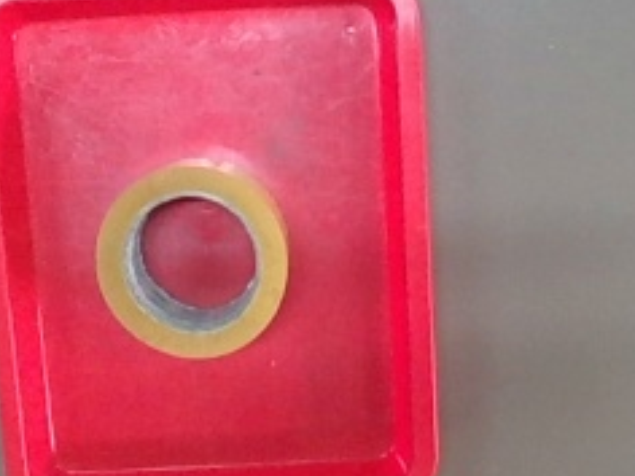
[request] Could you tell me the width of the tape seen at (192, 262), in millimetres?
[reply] 111 millimetres
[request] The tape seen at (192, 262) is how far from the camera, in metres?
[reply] 0.643 metres
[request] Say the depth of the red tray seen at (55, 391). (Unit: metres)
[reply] 0.656 metres
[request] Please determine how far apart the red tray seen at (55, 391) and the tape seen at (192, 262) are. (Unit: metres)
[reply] 0.121 metres
